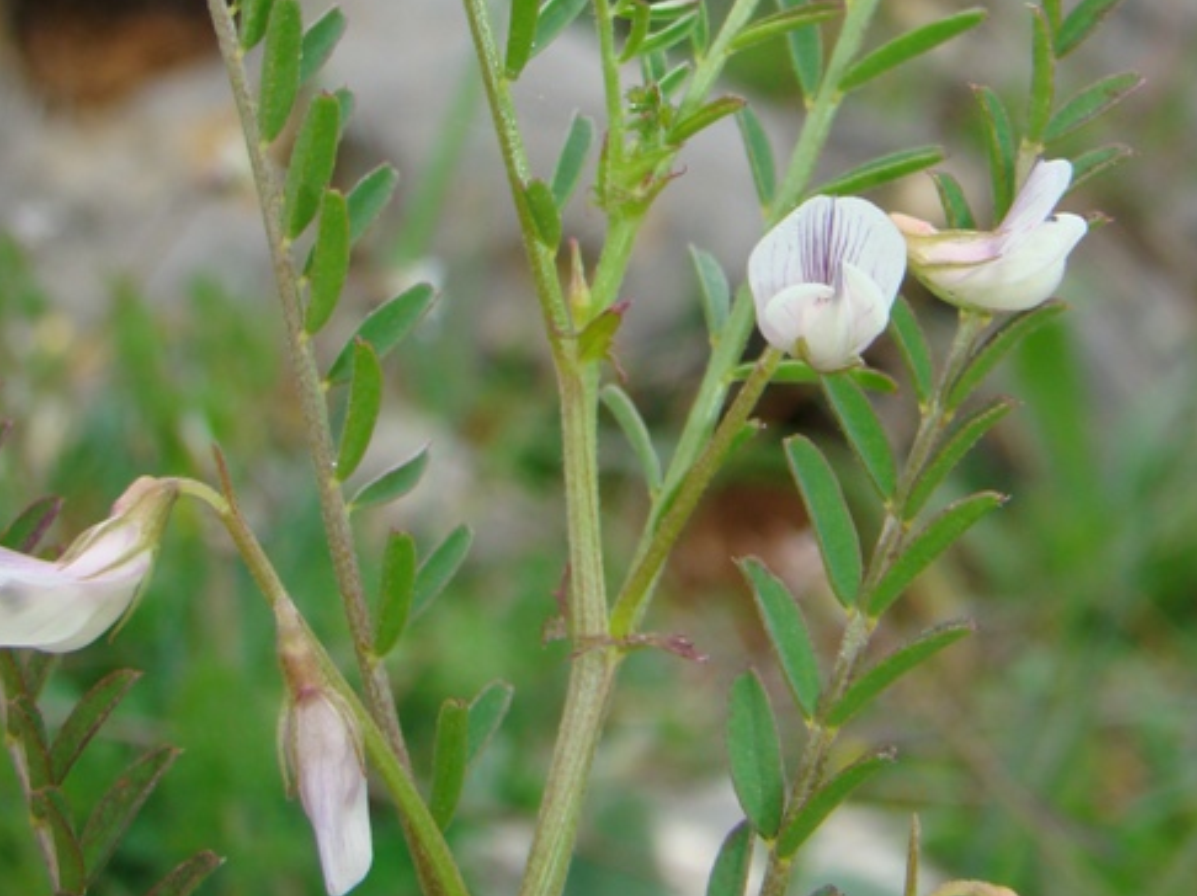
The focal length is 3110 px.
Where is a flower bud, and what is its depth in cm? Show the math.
Position in the image: (323, 764)
Edges: (289, 614), (353, 887)
Size in pixels = sqrt((353 - 289)^2 + (887 - 614)^2) = 280 px
Real size ≈ 1.4 cm
Distance = focal length * real size / size in pixels = 3110 * 1.4 / 280 = 15.6 cm
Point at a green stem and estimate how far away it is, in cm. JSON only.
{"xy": [262, 193], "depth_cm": 17.1}
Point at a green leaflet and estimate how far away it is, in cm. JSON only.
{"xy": [786, 633], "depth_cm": 18.0}
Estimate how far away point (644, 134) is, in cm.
17.2
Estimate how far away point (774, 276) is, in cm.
16.1
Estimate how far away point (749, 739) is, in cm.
17.3
